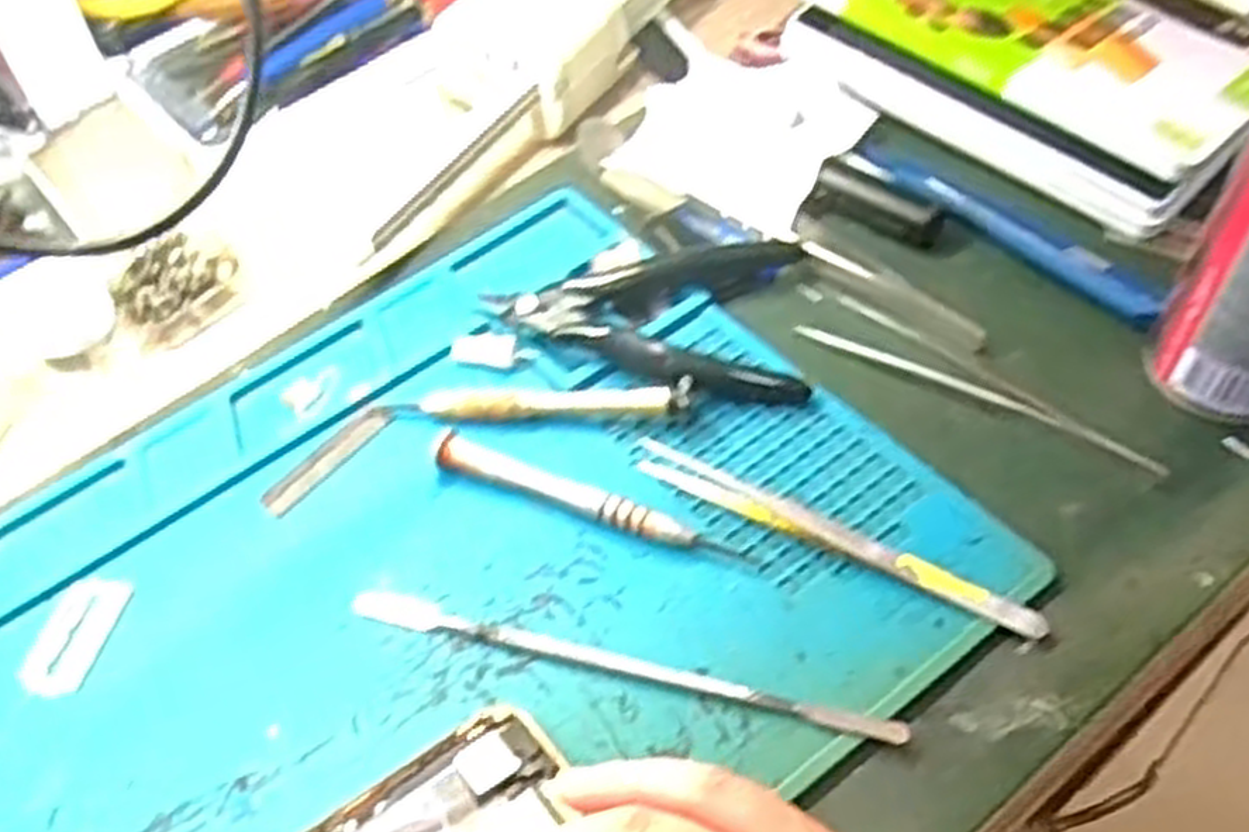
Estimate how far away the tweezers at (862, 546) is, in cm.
34.5
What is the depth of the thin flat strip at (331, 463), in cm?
38.7
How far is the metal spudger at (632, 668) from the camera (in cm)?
33.0
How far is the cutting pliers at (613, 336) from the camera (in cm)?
39.3
